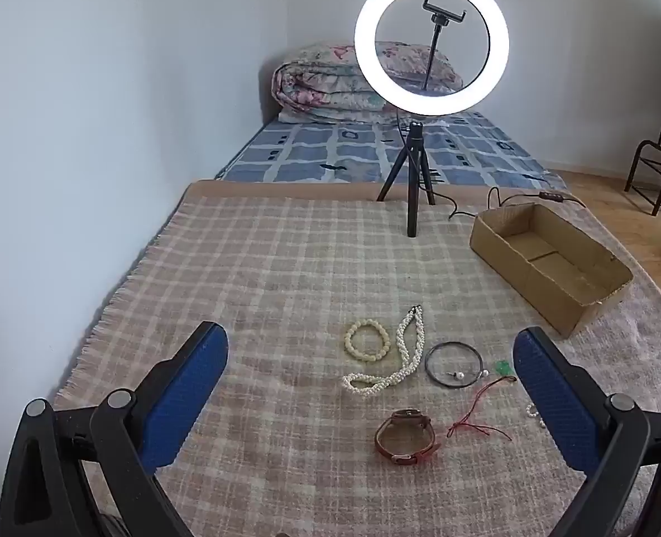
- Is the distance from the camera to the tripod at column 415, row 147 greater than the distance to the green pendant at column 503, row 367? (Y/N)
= Y
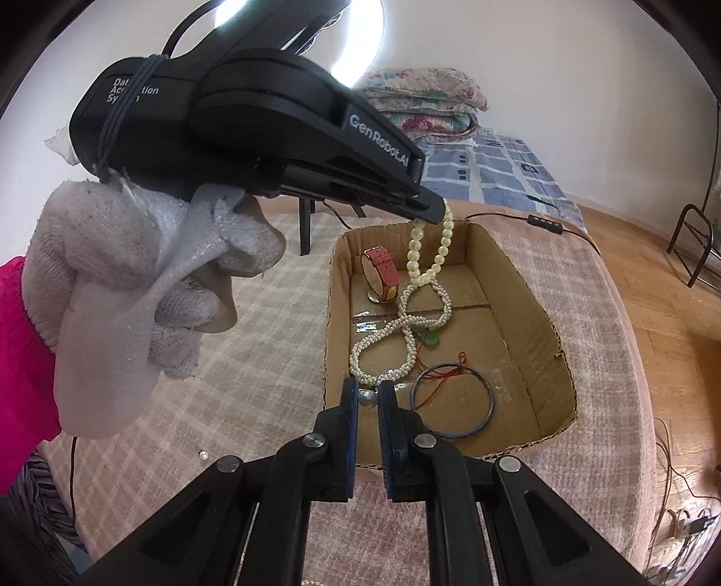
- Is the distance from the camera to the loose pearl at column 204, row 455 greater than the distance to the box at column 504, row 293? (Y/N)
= N
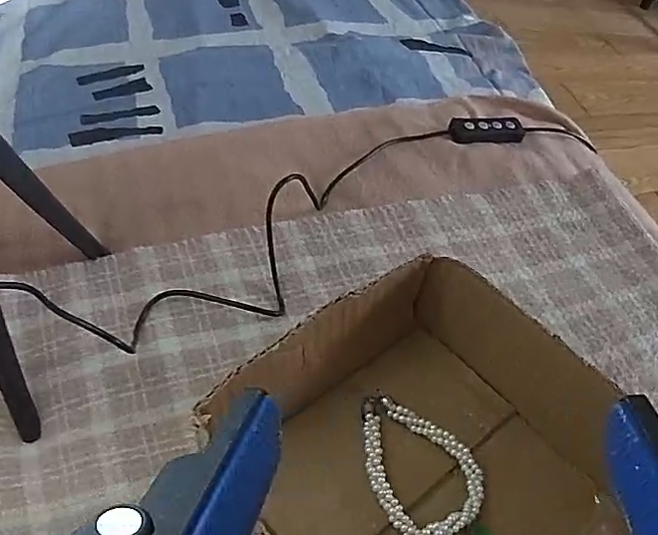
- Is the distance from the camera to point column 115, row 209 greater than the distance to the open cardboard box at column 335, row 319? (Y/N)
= Y
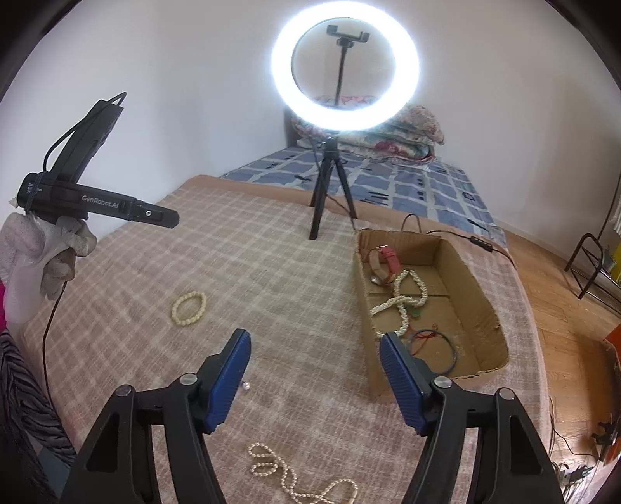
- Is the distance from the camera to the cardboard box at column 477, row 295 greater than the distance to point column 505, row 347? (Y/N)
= Y
